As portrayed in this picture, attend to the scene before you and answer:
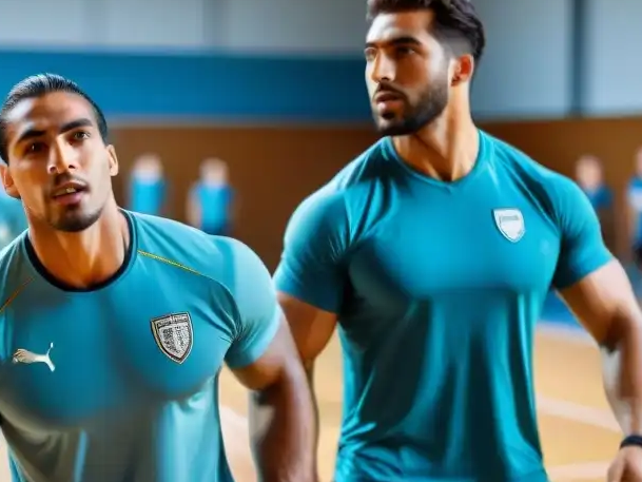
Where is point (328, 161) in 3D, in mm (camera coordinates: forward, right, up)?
(30570, 149, 1612)

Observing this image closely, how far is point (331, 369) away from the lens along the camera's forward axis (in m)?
15.6

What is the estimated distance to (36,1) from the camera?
27.6 m

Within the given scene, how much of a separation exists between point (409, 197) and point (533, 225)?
336 millimetres

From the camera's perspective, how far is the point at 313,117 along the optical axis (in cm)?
2963

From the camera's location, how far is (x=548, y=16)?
2718 cm

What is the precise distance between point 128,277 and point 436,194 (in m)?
1.15

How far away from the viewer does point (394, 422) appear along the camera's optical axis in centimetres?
393

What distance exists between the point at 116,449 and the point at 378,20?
4.91ft

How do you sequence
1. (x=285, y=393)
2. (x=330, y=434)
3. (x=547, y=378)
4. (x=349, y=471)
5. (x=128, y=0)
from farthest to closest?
1. (x=128, y=0)
2. (x=547, y=378)
3. (x=330, y=434)
4. (x=349, y=471)
5. (x=285, y=393)

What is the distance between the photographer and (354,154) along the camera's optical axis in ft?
99.7

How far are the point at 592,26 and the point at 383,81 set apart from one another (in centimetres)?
2290

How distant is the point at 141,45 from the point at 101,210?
1007 inches

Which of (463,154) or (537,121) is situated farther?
(537,121)

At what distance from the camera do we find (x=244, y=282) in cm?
320

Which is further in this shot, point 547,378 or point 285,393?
point 547,378

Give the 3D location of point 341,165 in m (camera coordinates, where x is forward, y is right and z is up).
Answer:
(30.80, 0.41, 1.56)

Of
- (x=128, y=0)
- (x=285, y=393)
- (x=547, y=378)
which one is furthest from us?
(x=128, y=0)

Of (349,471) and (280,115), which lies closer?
(349,471)

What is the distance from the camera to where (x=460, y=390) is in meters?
3.89

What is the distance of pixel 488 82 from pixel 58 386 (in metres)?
27.0

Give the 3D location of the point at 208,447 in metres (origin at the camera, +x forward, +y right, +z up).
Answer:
(3.16, -0.24, -0.44)

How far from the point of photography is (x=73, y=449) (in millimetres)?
3017
